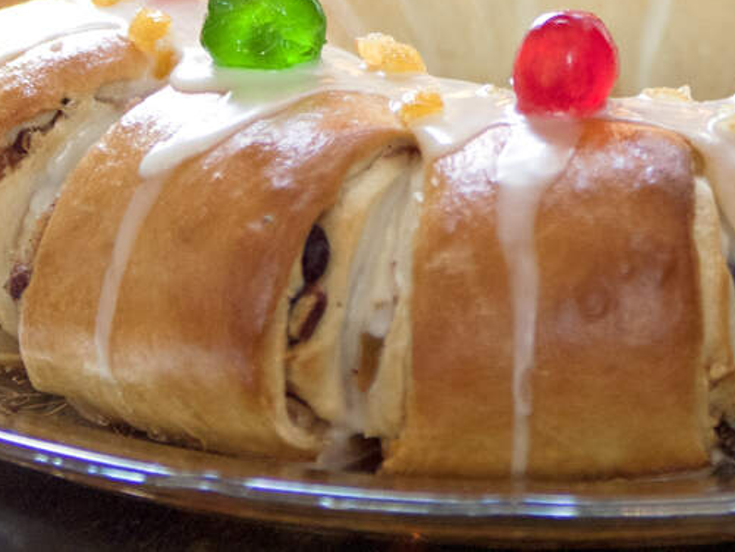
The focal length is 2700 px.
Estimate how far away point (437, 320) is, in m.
0.47
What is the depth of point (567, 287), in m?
0.47
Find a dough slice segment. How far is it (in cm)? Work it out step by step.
Location: (194, 270)
Edge pixels: (103, 416), (313, 94)
Span in pixels = √((313 - 103)² + (416 - 94)²) = 384 px
Physical span ≈ 6.9 cm
Distance = focal length × physical span / span in pixels = 2700 × 6.9 / 384 = 48.5 cm
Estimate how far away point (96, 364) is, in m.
0.49
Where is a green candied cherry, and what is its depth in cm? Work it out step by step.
Location: (263, 22)
Edge pixels: (201, 22), (326, 24)
Span in pixels = √((326 - 201)² + (24 - 22)²) = 125 px
Physical span ≈ 2.4 cm
Distance = focal length × physical span / span in pixels = 2700 × 2.4 / 125 = 51.8 cm
